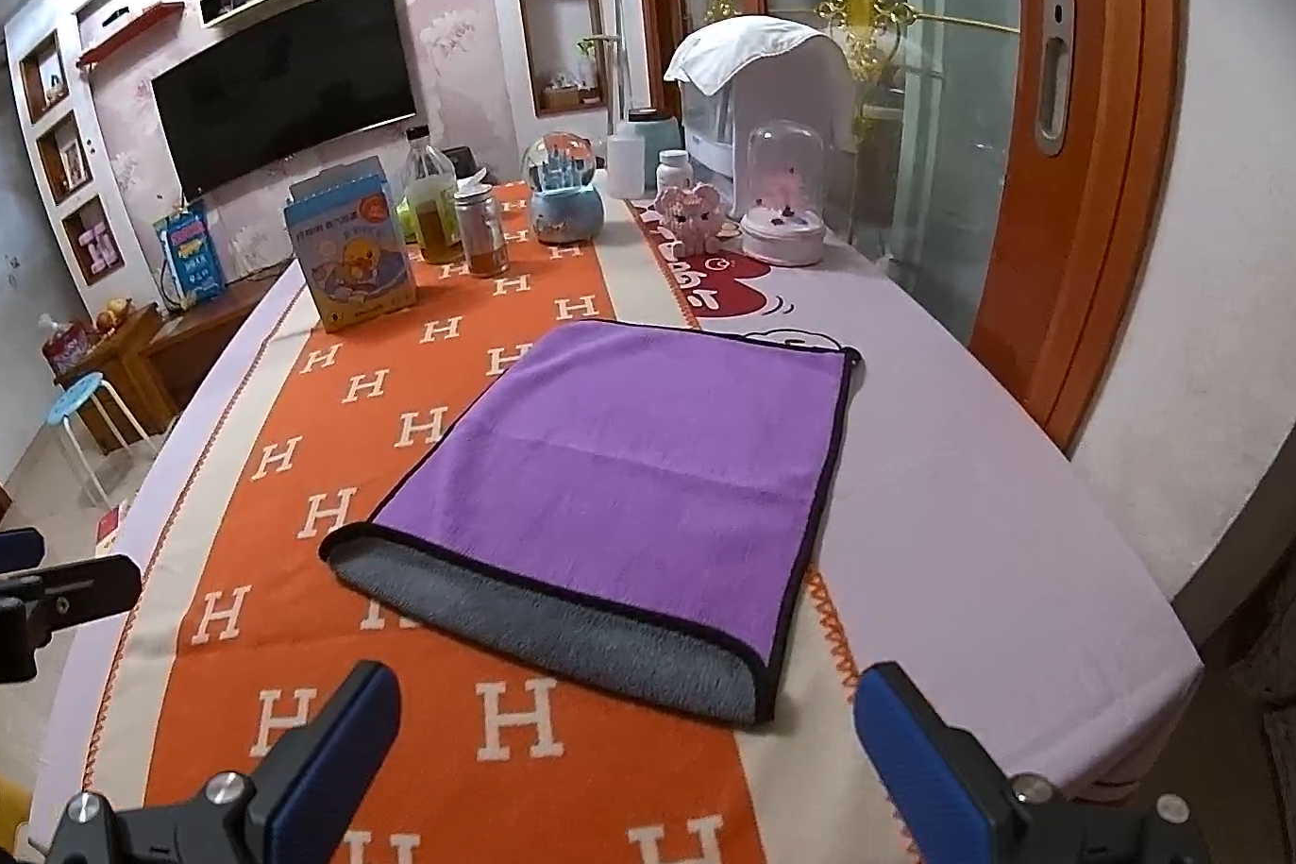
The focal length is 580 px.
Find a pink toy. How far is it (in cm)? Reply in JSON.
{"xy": [690, 215], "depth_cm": 63.1}
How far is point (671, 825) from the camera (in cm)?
23.8
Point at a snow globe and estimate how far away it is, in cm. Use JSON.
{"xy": [779, 224], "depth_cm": 61.3}
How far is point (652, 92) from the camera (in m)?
1.452
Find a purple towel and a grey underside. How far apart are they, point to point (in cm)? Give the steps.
Purple towel: at (616, 518), depth ~ 36.7 cm
Grey underside: at (637, 659), depth ~ 28.5 cm
Offset across the image ~ 7.0 cm
Depth offset = 36.7 - 28.5 = 8.2 cm
Straight-line distance = sqrt(offset across the image**2 + depth offset**2) = sqrt(7.0**2 + 8.2**2) = 10.8 cm
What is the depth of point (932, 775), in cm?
7.9
